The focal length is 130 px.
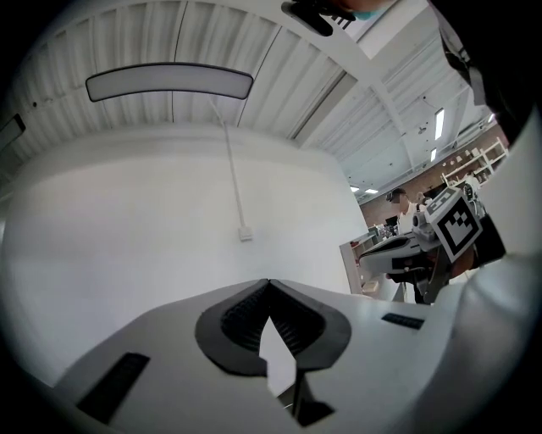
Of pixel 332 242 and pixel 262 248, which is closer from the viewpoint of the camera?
pixel 262 248

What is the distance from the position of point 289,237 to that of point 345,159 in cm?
242.2

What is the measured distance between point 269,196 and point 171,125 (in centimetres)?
119.8

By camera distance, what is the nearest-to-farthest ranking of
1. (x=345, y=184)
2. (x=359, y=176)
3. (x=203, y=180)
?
(x=203, y=180) → (x=345, y=184) → (x=359, y=176)

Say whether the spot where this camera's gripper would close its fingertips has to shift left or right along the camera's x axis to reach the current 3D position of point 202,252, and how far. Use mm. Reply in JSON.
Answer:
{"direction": "left", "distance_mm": 405}

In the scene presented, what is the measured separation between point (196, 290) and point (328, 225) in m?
1.296

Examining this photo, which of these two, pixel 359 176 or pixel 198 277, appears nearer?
pixel 198 277

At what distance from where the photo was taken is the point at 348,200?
5.634 feet

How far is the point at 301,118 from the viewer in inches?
51.89

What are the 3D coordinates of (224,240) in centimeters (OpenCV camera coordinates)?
(-28.1, 15.1, 79.7)

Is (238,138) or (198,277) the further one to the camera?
(238,138)

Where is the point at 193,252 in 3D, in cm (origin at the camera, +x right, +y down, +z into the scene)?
(-44.8, 21.1, 68.9)

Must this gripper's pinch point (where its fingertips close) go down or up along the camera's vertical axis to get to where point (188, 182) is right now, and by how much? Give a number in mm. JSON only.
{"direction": "up", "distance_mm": 301}

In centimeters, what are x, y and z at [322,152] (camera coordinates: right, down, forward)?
(90.5, -109.0, 191.1)

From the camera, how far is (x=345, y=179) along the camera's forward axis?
1.951 m

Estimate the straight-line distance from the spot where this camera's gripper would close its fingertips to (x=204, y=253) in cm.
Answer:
74.1

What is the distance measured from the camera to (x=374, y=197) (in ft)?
15.463

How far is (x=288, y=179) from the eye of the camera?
1.264 m

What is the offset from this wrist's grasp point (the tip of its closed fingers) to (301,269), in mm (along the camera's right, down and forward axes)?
(255, 364, 852)

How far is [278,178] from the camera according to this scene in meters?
1.204

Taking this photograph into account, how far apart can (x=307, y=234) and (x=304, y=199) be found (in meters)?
0.364

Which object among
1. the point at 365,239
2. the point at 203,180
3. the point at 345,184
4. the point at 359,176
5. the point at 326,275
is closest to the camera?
the point at 203,180

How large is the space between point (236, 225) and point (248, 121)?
119.7 centimetres

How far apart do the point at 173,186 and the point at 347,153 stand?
111.70 inches

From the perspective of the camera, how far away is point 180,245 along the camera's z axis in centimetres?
66.9

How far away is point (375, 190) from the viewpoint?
4.379 m

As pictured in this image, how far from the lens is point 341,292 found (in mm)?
1062
